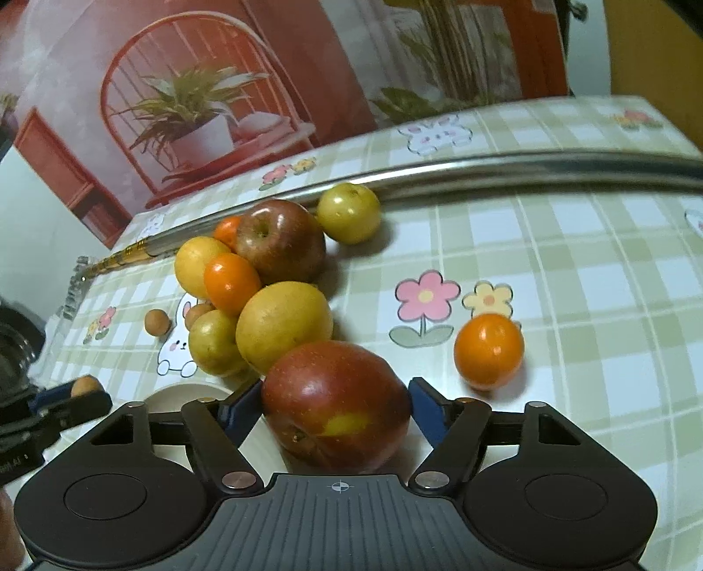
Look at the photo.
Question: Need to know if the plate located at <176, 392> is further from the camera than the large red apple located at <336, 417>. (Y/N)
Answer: Y

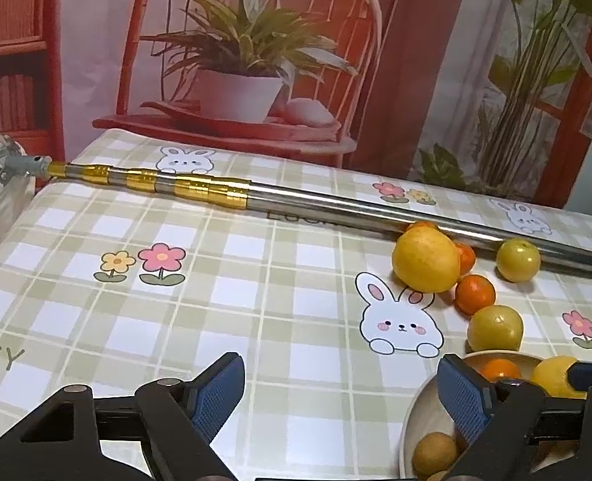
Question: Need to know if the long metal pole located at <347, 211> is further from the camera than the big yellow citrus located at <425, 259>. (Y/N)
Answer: Y

